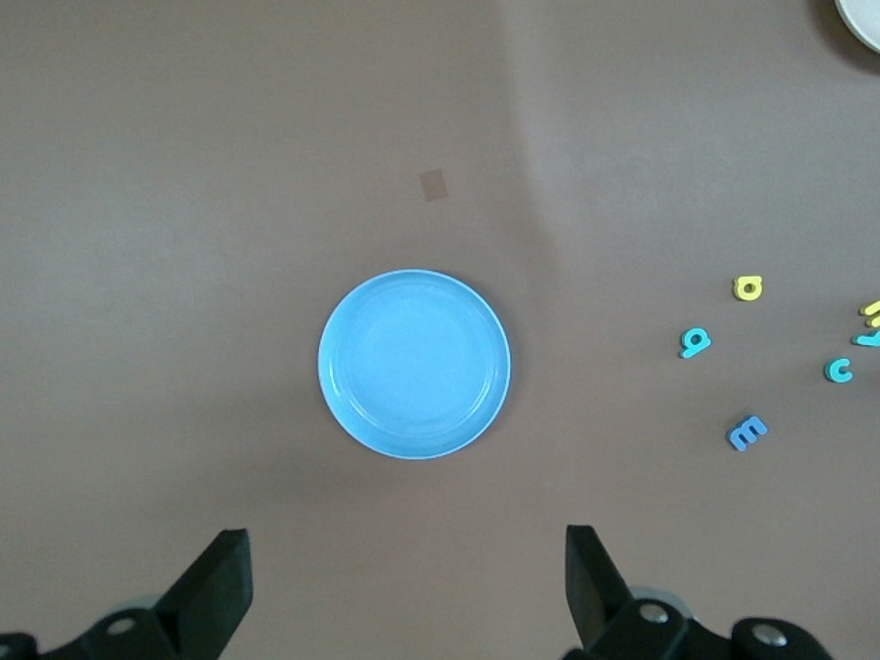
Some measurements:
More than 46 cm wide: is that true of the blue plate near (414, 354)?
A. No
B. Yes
A. No

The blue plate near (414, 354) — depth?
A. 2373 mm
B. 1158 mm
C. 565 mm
C. 565 mm

